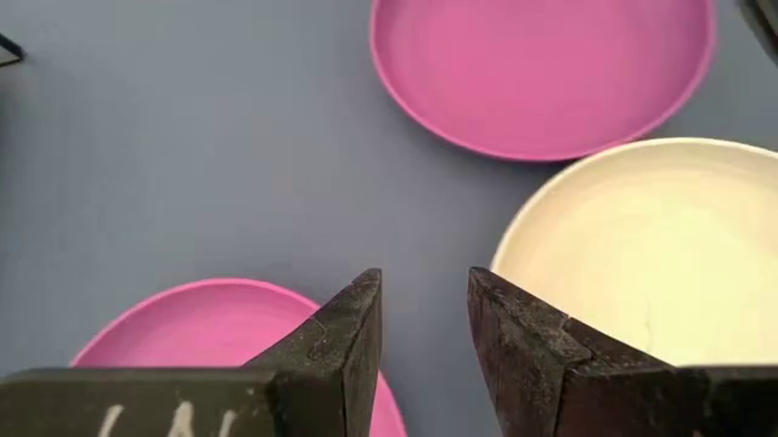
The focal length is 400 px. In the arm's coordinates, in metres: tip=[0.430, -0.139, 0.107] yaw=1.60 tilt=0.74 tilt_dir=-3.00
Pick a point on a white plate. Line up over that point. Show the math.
White plate: pixel (643, 254)
Spot straight below the gripper: (434, 332)
Error right in the image ≈ 0.107 m
Error up in the image ≈ 0.035 m
Image right, in the arm's axes = (cos(yaw), sin(yaw)) = (cos(1.60), sin(1.60)) = (-0.029, 1.000)
Image up, in the arm's axes = (-sin(yaw), cos(yaw)) = (-1.000, -0.029)
Move = error right × image right + error up × image up = 0.107 × (-0.029, 1.000) + 0.035 × (-1.000, -0.029) = (-0.038, 0.106) m
Goal = tip + move = (0.430, -0.139) + (-0.038, 0.106) = (0.392, -0.033) m
Length of the move = √((-0.038)² + 0.106²) = 0.113 m
Lined up to begin with (within 0.02 m)? 0.113 ≥ 0.02, so no
